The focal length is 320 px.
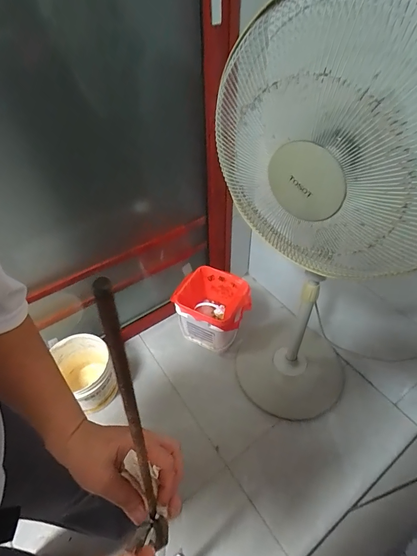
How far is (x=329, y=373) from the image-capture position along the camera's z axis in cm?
113.0

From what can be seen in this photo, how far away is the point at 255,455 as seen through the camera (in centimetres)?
101.0

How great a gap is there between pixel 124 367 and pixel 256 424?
1.019 metres

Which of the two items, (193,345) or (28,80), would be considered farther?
(28,80)

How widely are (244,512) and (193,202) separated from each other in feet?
3.874

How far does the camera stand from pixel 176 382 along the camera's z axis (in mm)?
1167

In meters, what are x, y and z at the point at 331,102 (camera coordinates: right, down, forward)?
(0.142, -0.202, 0.368)

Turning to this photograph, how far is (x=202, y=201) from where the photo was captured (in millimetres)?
1420

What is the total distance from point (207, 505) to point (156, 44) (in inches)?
56.45

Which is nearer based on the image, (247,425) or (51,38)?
(247,425)

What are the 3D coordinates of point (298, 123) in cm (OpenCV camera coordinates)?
(12.1, -20.9, 43.2)

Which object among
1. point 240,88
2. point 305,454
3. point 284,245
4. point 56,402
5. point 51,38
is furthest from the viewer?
point 51,38

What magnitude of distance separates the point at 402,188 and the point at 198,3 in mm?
746

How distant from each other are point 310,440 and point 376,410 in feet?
0.811

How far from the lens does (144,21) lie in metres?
1.020

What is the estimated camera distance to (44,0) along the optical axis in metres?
1.074

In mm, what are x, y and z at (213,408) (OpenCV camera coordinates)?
(17, 449, 1103)

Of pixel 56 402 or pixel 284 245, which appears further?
pixel 284 245

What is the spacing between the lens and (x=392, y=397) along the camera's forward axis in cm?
108.0

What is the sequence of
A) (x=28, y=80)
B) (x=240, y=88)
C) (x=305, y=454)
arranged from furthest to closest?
(x=28, y=80), (x=305, y=454), (x=240, y=88)

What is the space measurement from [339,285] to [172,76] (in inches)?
34.56

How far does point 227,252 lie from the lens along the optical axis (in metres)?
1.517

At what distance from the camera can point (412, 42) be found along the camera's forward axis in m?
0.339
